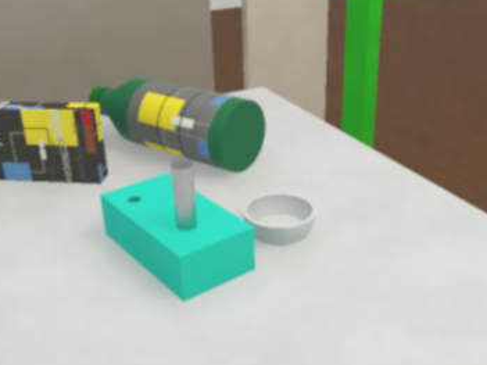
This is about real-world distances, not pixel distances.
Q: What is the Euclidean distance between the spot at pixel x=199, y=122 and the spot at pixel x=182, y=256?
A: Roughly 19.2 cm.
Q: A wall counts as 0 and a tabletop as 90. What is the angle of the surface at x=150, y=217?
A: Roughly 90°.
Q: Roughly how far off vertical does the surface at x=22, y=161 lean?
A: Roughly 0°.
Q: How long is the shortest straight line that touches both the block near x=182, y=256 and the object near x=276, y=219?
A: Roughly 2.0 cm.
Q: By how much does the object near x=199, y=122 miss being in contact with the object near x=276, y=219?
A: Roughly 6.9 cm.
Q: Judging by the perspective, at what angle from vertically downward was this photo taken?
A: Roughly 64°.
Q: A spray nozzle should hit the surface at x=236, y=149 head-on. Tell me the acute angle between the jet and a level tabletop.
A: Roughly 0°.
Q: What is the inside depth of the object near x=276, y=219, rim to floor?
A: Roughly 1.6 cm.
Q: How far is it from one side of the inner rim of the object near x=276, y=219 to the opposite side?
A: Roughly 5.0 cm.
